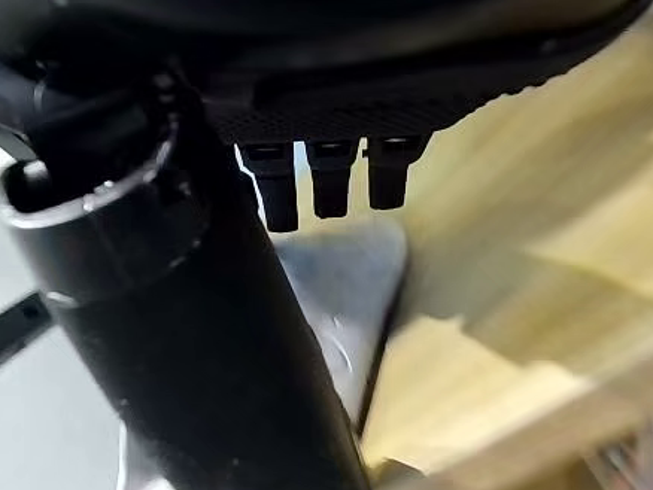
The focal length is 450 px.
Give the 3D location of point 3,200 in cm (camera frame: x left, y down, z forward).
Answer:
(4.1, -0.6, 5.4)

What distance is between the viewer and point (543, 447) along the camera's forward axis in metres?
0.12

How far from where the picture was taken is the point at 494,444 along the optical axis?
117mm

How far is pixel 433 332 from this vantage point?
0.16 meters

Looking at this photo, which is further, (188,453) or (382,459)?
(382,459)

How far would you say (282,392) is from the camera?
7.2 cm

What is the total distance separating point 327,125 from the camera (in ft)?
0.24

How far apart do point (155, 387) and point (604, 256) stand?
0.355 ft

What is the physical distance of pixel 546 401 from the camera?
108 millimetres

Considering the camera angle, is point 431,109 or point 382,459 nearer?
point 431,109

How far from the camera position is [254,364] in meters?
0.07

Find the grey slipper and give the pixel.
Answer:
[352,286]

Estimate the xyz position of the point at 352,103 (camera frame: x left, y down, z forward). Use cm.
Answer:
(-0.3, -1.9, 6.3)

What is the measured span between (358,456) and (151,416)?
48mm

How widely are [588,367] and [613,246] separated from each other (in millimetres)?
32

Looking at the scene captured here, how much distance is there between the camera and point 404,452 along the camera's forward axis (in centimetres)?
13.6

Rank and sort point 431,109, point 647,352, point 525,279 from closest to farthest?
point 431,109, point 647,352, point 525,279

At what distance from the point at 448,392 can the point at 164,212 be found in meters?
0.11
